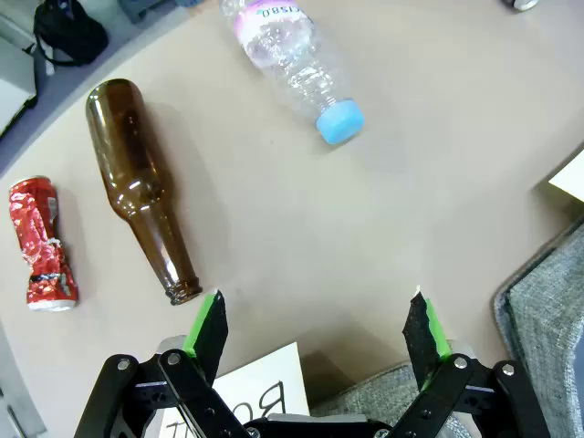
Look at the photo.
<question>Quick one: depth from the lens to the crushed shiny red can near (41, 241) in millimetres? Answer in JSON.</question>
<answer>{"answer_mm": 217}</answer>
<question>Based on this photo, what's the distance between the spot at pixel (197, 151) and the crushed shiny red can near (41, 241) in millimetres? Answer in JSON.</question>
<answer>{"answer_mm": 149}</answer>
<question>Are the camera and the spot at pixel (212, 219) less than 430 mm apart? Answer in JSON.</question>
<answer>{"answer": true}</answer>
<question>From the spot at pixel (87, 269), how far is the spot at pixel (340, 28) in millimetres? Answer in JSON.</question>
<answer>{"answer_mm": 270}</answer>
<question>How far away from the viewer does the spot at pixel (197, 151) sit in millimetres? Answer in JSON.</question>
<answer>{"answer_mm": 224}</answer>
